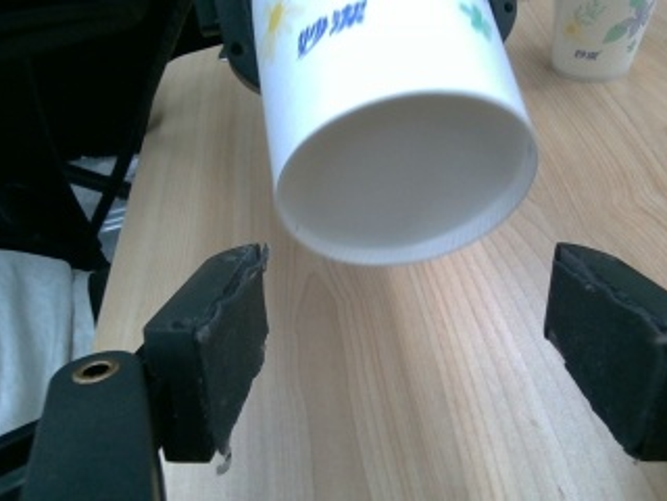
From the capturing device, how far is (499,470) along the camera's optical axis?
16.8 cm

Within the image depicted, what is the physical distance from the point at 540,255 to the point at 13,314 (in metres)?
0.309

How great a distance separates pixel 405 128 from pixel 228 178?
25.9 cm

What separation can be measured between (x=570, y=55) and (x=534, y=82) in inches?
1.09

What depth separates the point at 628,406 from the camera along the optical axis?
6.9 cm

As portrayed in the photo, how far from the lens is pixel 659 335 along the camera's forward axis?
6.1 centimetres

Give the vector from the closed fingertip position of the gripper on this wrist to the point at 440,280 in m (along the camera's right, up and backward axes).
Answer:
(0.037, -0.009, -0.116)

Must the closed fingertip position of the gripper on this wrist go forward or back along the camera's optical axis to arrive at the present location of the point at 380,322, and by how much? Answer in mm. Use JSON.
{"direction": "forward", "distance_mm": 110}

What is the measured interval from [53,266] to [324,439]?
27.3 cm

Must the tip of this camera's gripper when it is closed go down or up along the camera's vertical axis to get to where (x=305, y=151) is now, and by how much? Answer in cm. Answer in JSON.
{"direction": "up", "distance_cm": 2.4}

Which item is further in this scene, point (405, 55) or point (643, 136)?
point (643, 136)

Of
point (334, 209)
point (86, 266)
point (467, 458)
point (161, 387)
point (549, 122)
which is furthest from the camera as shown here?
point (86, 266)

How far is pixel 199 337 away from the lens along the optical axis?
0.067m

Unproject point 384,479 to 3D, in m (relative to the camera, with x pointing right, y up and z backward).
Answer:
(0.020, -0.090, -0.176)

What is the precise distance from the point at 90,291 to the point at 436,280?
24.3 centimetres

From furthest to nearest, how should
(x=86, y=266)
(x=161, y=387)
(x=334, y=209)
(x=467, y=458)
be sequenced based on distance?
(x=86, y=266)
(x=467, y=458)
(x=334, y=209)
(x=161, y=387)

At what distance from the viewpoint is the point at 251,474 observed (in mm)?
191

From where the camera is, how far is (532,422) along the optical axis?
0.573 ft

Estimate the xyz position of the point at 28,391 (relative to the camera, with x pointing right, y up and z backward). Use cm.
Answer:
(-16.2, -7.5, -25.5)

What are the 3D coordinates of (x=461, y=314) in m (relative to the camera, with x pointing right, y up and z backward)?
(0.062, -0.030, -0.213)

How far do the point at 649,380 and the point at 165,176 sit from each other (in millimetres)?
335

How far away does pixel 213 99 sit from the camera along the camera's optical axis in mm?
399

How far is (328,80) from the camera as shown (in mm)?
78

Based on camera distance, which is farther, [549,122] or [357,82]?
[549,122]

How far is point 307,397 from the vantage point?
20.6 cm

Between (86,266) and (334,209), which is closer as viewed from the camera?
(334,209)

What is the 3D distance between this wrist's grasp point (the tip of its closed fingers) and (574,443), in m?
0.115
